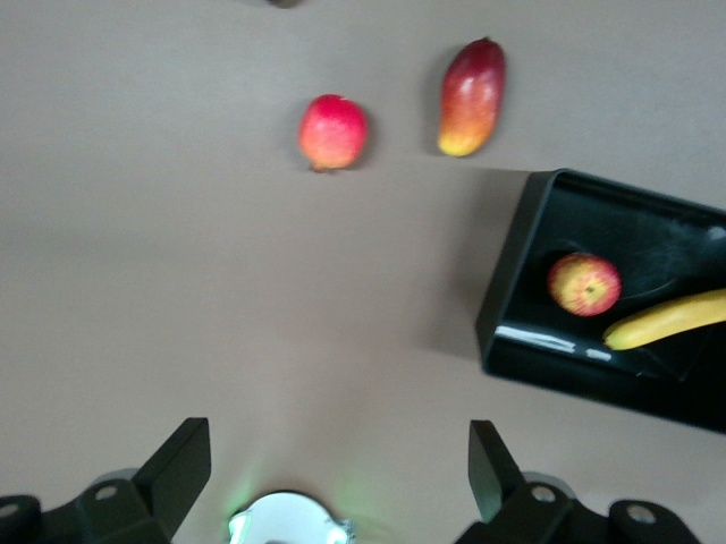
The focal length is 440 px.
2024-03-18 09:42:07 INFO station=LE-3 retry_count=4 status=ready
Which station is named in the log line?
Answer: LE-3
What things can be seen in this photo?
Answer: There is a mango, a round pinkish-red fruit, a black tray holding an apple and a banana, two dark gripper fingers, and a pale rounded device at the bottom edge.
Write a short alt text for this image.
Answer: A robot gripper's view of fruit on a pale surface beside a black tray.
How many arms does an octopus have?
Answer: An octopus has eight arms.
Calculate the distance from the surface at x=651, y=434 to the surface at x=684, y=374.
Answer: 4.2 inches
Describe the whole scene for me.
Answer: Several fruits are on a plain pale grey surface seen from above. A black tray on the right holds a red and yellow apple and a yellow banana, while a mango and a round pinkish-red fruit lie outside it. Dark gripper parts and a pale rounded device show along the bottom edge.
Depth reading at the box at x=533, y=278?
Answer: 22.6 inches
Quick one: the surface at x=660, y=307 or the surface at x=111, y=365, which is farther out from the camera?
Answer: The surface at x=111, y=365
